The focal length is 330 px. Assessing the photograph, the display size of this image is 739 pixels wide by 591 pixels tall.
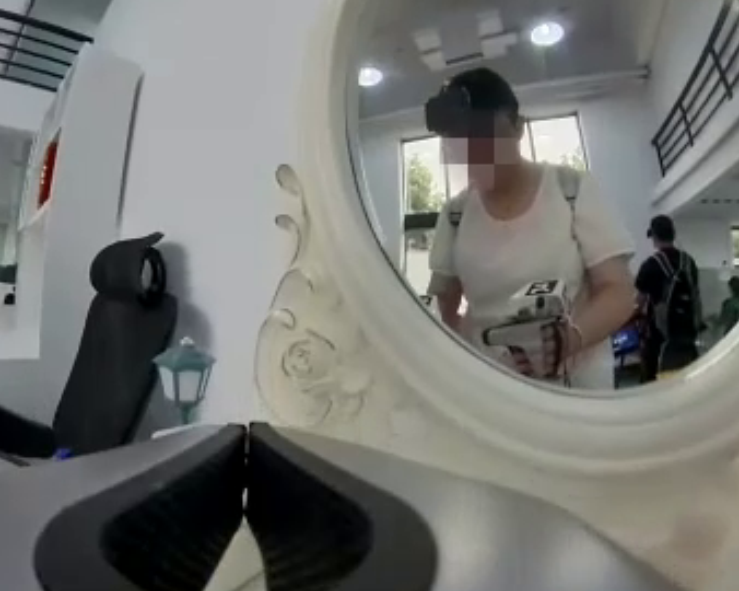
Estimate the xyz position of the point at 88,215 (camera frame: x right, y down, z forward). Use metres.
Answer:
(-0.898, -0.255, 0.795)

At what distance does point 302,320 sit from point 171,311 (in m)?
0.329

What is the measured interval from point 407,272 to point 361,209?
0.079 m

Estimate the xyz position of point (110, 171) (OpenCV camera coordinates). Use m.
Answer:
(-0.869, -0.429, 0.851)

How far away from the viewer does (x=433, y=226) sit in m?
0.330

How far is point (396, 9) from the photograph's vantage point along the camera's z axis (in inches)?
13.29

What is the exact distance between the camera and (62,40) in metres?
1.733

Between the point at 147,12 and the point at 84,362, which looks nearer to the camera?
the point at 84,362

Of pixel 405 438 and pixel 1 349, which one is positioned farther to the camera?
pixel 1 349

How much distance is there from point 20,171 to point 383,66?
3.501 m

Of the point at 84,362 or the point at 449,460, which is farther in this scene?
the point at 84,362

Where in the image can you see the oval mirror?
[560, 149]

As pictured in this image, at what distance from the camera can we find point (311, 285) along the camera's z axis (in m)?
0.354

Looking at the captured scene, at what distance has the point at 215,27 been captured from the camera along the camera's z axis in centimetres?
64.9

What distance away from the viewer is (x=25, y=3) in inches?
54.10

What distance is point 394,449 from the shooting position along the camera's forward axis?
31.2 cm

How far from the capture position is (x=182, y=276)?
0.654 metres

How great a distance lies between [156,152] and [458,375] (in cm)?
98.3
